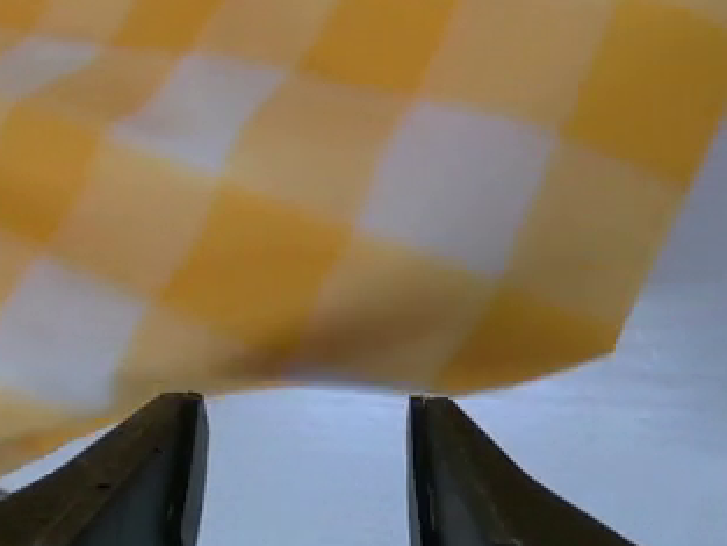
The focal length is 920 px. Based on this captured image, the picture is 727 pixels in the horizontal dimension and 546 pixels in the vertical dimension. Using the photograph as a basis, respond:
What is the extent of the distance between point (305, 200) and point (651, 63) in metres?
0.076

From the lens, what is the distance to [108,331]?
214 millimetres

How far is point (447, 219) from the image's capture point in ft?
0.628

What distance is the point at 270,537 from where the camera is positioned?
0.962ft

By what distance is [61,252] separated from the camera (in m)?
0.215

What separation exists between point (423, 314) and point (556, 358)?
3.3 cm

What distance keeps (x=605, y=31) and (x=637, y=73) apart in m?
0.011

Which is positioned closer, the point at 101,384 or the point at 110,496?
the point at 110,496

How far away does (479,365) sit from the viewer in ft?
0.680

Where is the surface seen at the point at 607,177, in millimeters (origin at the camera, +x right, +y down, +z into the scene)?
(50, -20, 191)

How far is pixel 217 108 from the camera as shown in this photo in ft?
0.665

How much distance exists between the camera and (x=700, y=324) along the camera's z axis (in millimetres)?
215

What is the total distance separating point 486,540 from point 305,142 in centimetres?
12.5

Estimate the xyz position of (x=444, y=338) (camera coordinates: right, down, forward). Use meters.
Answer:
(0.018, 0.015, 0.203)

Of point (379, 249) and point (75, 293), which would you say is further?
point (75, 293)

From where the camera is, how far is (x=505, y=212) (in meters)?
0.191

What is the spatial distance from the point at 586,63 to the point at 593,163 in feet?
0.067

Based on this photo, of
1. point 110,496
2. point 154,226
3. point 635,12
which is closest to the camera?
point 110,496

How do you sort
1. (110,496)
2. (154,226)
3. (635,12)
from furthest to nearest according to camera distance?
(154,226) → (635,12) → (110,496)

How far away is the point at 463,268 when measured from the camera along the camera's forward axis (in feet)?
0.638

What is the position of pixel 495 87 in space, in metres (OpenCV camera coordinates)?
(0.027, -0.038, 0.188)

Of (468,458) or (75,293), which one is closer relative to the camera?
(468,458)

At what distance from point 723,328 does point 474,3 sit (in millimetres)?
95
